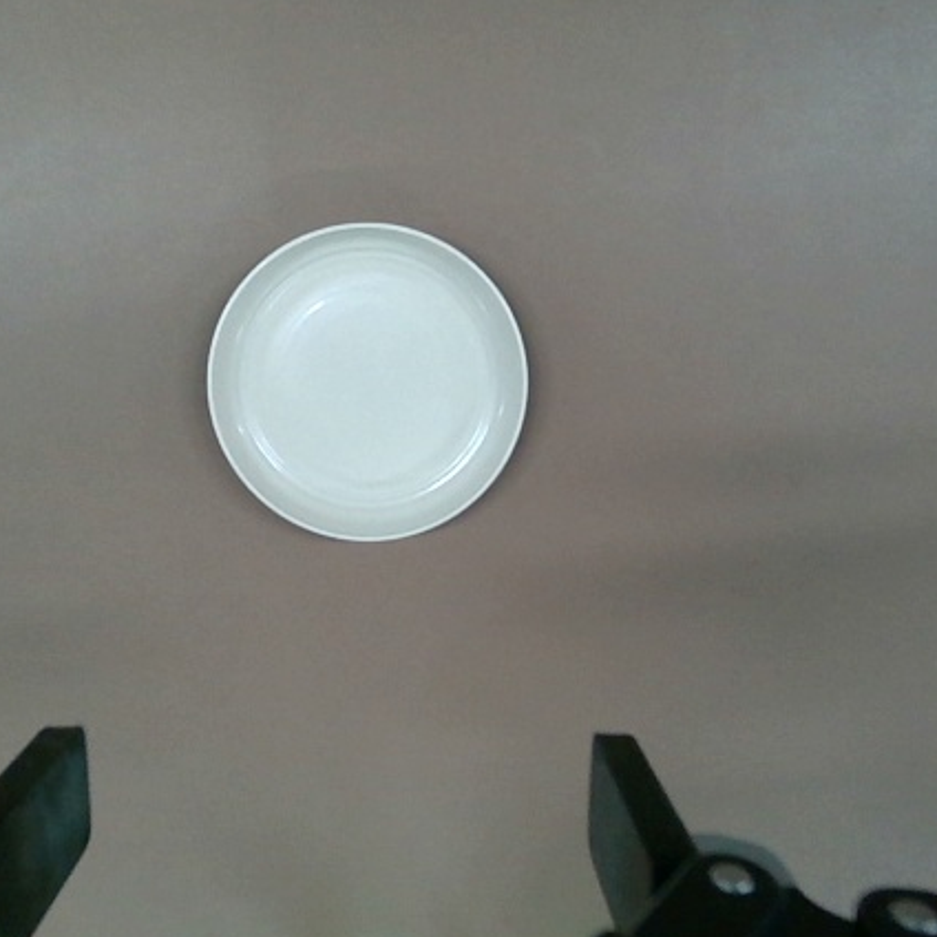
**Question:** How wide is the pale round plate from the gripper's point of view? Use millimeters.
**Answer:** About 199 mm across.

